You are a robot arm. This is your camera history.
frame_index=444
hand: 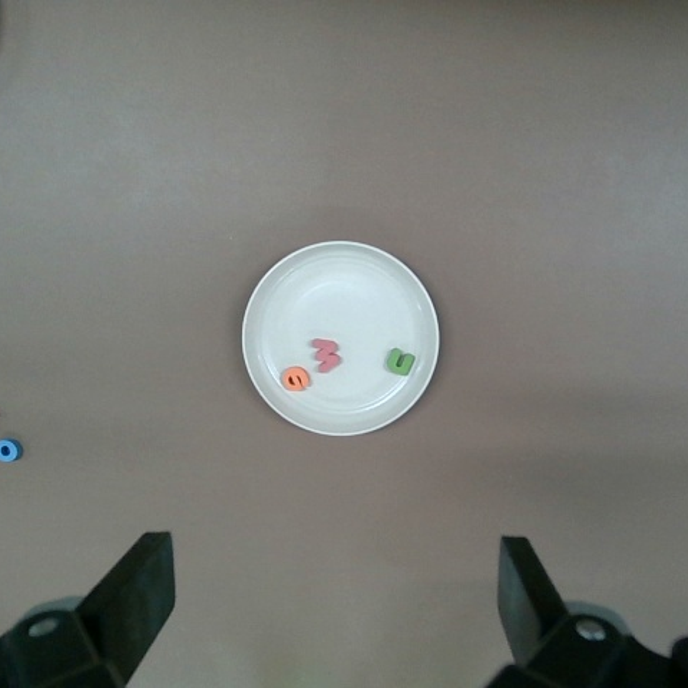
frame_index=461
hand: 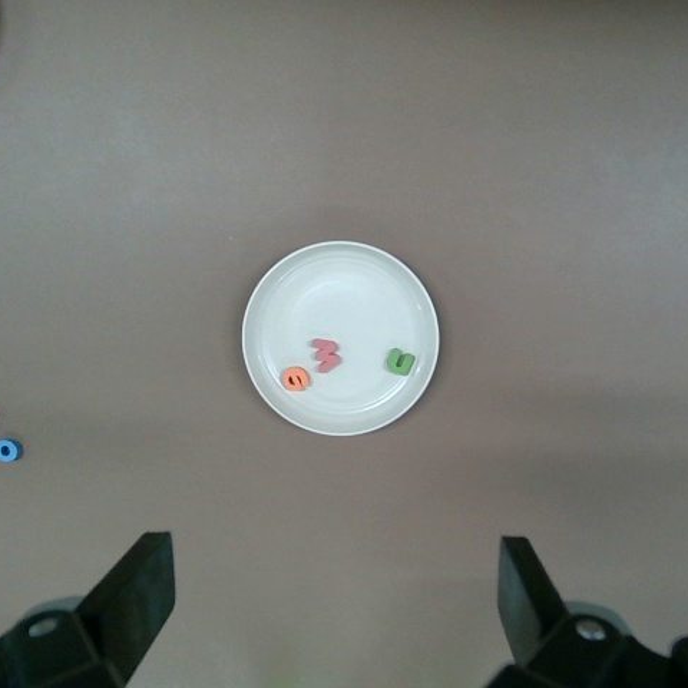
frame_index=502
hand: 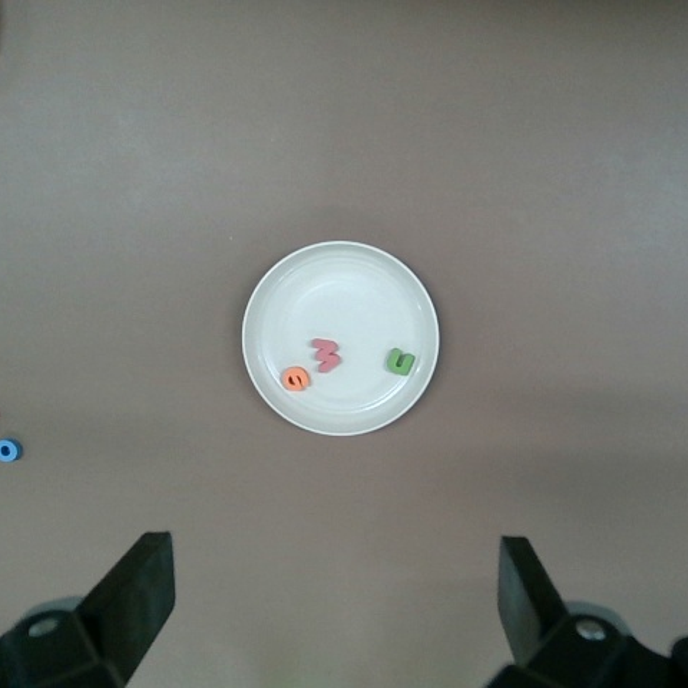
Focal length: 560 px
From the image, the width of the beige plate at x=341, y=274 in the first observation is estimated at 20.0 centimetres.
